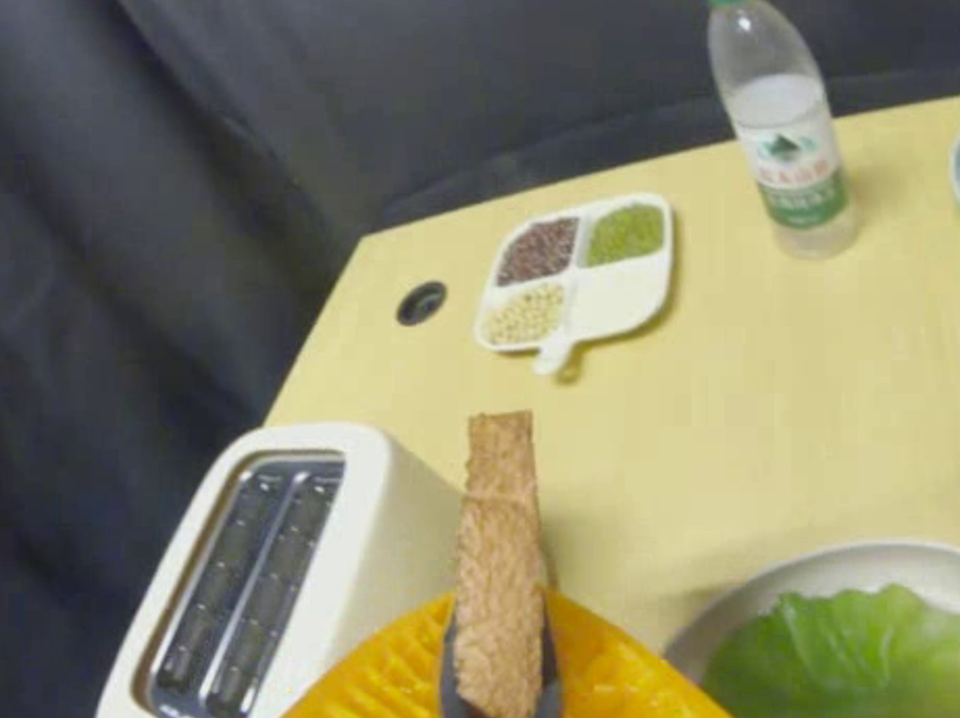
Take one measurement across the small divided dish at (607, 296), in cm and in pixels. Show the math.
Actual size: about 17.7 cm
Edge pixels: (475, 330), (674, 226)
Apparent size = sqrt((674 - 475)^2 + (330 - 226)^2) = 225 px
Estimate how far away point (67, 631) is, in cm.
52.9
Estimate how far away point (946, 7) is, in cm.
43.5
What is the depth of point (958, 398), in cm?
30.7
